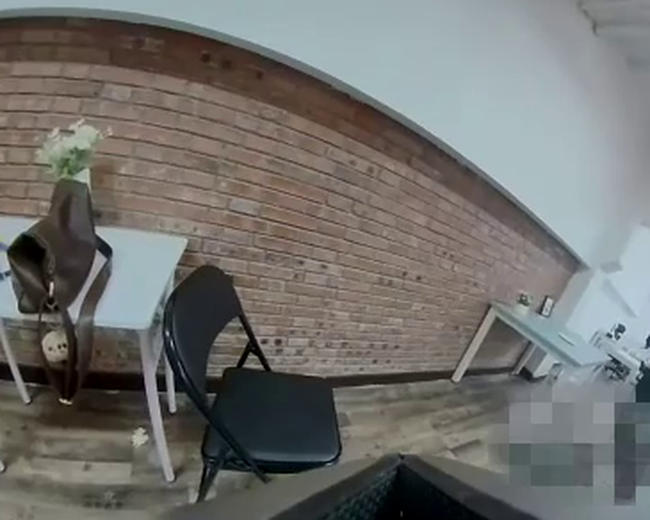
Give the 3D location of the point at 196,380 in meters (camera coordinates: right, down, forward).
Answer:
(-0.266, 0.223, 0.503)

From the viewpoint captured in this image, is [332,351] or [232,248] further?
[332,351]

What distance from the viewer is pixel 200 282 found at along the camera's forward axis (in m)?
0.670

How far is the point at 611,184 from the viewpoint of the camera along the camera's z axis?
149.9 centimetres

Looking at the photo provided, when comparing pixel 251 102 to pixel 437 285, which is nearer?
pixel 251 102

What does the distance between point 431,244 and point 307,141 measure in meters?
0.800

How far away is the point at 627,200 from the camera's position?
168.3 centimetres

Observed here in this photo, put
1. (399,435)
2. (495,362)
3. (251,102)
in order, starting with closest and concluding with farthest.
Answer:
(251,102)
(399,435)
(495,362)

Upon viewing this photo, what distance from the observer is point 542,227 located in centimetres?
161.9

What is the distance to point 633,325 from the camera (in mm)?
2605

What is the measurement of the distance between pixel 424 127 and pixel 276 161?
57.6cm

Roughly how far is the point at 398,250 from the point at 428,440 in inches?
42.67

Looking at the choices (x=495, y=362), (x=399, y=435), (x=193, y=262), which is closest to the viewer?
(x=193, y=262)

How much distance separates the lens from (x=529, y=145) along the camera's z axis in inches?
45.88

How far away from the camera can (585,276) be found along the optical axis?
1.937m

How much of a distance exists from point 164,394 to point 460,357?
6.478ft

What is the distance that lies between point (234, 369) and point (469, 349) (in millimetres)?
1724

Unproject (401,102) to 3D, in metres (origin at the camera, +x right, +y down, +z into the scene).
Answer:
(0.251, -0.599, 0.952)

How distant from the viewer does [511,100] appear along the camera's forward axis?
1047mm

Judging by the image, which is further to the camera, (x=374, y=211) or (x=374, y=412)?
(x=374, y=412)

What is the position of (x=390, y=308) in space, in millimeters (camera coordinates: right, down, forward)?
(360, 267, 1448)

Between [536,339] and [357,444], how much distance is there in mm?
1307

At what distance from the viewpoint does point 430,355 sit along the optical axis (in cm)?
169.6
